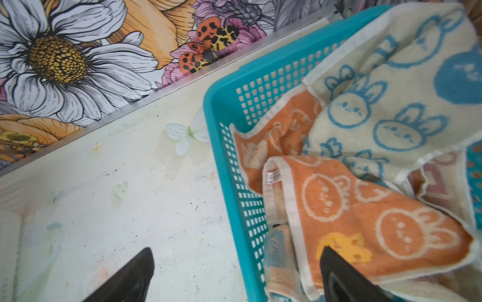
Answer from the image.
With the teal basket at <240, 98> as reference, select right or left: where is the orange bunny-print towel at <399, 240> in the image?
A. left
B. right
B
Does 30 mm of forward motion overshoot the orange bunny-print towel at <399, 240>, in terms of where the gripper's fingertips end up?
A. Yes
B. No
B
Taking the teal basket at <240, 98> as the starting point, is the orange bunny-print towel at <399, 240> up or down in the frame?
A. up
B. down
B
would the gripper's fingertips end up beyond the teal basket at <240, 98> after going 400 mm forward?
A. No
B. Yes
B
